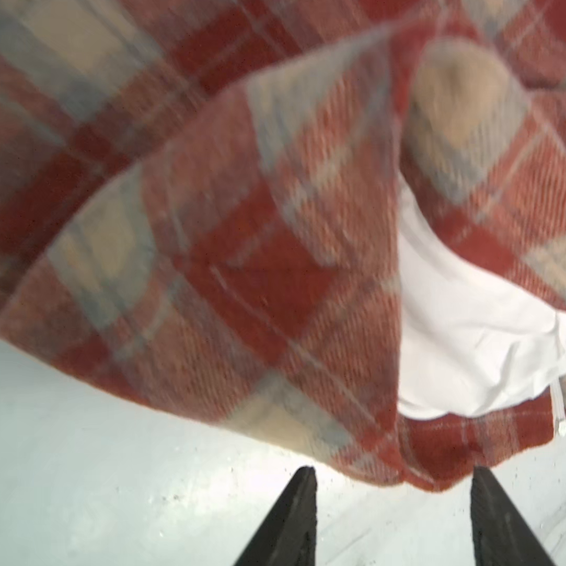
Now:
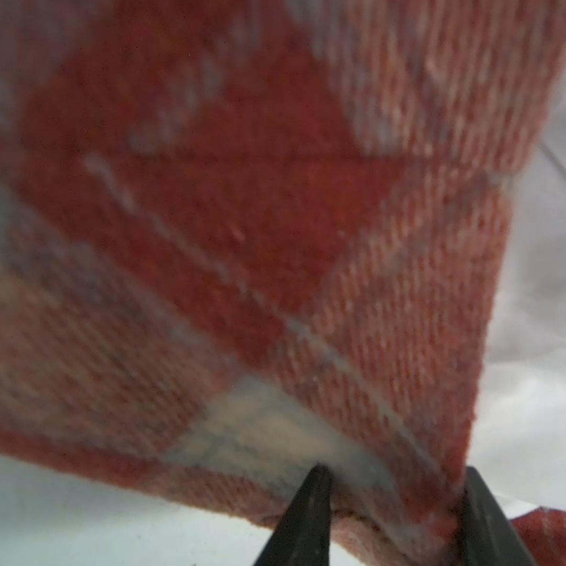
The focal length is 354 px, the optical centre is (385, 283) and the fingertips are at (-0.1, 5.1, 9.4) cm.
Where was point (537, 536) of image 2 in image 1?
[456, 443]
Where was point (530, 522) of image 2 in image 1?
[450, 432]
